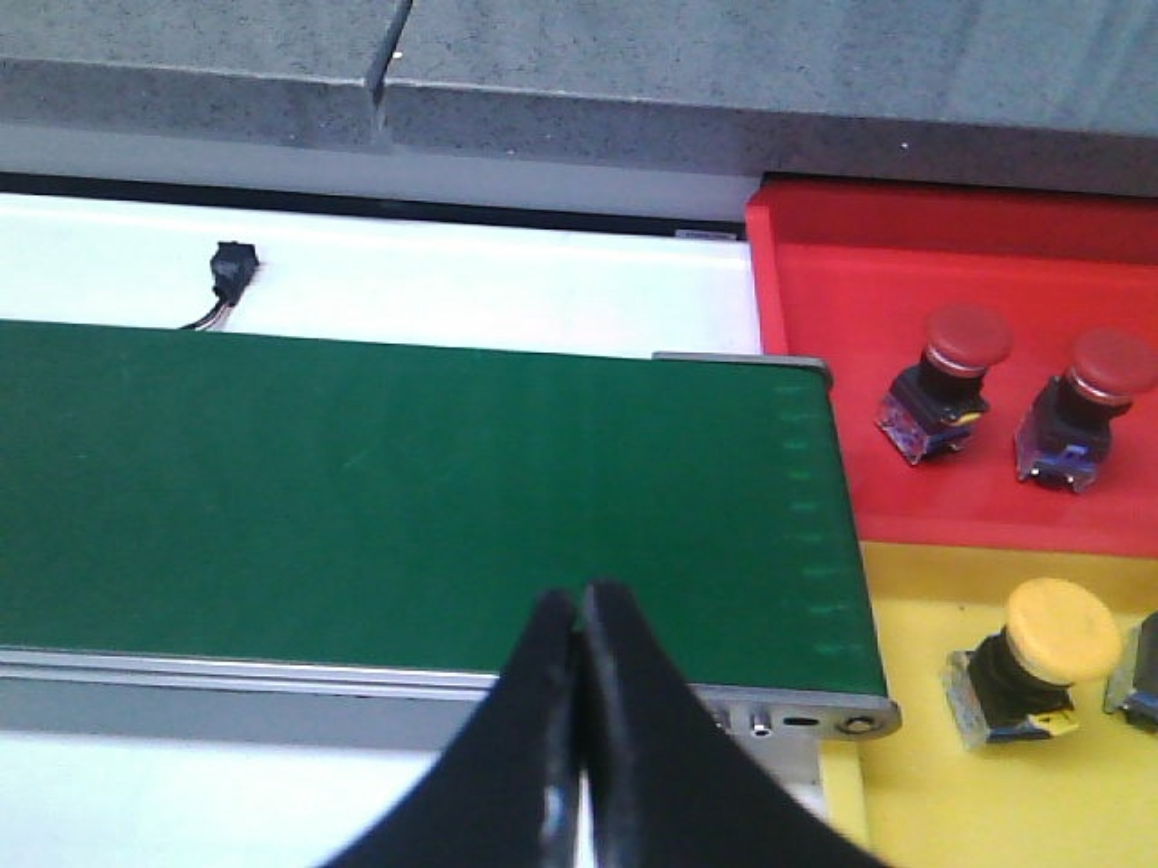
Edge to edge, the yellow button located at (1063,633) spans 36 millimeters.
